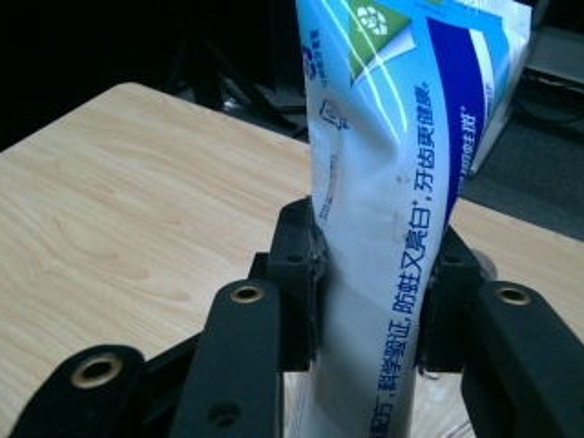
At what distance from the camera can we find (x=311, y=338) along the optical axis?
0.082 m

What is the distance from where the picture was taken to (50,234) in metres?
0.418

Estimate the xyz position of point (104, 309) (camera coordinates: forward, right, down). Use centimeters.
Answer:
(35.6, -16.1, 7.8)

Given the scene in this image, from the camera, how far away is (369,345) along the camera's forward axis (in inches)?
3.12

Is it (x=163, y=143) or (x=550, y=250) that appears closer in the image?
(x=550, y=250)

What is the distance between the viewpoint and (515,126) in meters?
1.491

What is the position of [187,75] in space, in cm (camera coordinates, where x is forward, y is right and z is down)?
(151.0, -38.7, -53.4)

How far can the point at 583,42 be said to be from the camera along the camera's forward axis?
1.174 m

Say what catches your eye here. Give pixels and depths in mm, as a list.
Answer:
- tube [395, 183]: 73 mm

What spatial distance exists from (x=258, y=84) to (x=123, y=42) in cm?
57.9

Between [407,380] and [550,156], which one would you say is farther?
[550,156]

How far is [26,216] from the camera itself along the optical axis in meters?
0.438

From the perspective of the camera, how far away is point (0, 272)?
39.1 cm

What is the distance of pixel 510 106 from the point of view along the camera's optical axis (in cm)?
147.1

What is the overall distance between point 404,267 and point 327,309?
0.019 meters

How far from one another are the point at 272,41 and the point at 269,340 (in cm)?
171.2

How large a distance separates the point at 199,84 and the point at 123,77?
30.0 centimetres

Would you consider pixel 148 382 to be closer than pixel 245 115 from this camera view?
Yes
